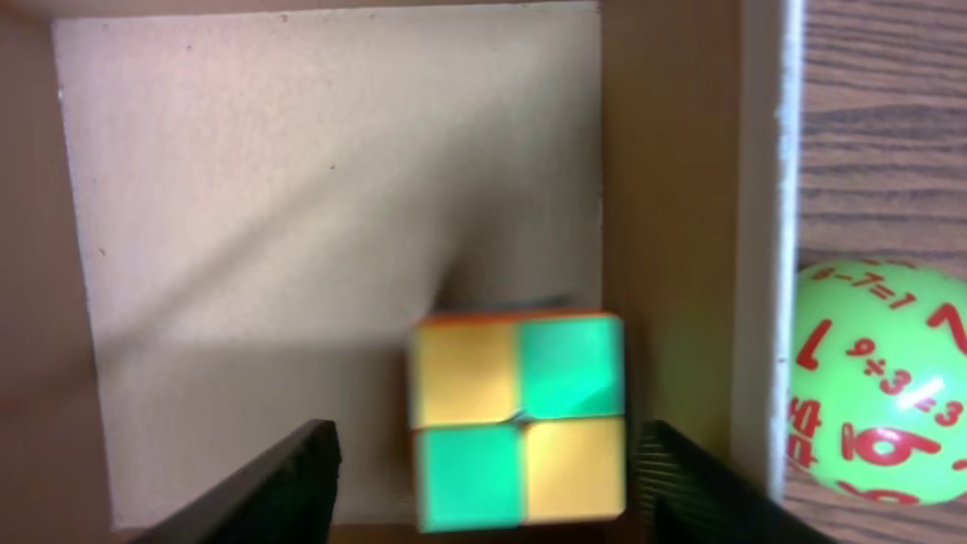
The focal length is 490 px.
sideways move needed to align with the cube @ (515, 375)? Right: 0.8 cm
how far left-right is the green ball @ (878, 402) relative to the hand Right: 9.2 cm
